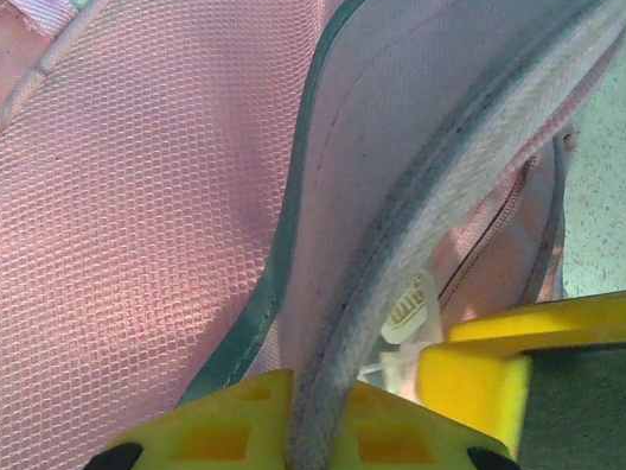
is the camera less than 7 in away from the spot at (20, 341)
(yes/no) Yes.
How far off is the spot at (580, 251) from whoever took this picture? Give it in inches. 13.2 in or so.
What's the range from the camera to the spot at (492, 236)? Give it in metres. Roughly 0.178 m.
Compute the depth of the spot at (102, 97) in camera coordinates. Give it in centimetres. The spot at (102, 97) sits about 13.8 cm away.
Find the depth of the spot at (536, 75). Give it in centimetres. About 6.5 cm from the camera.
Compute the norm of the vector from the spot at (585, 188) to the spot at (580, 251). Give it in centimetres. Approximately 4.8 cm.
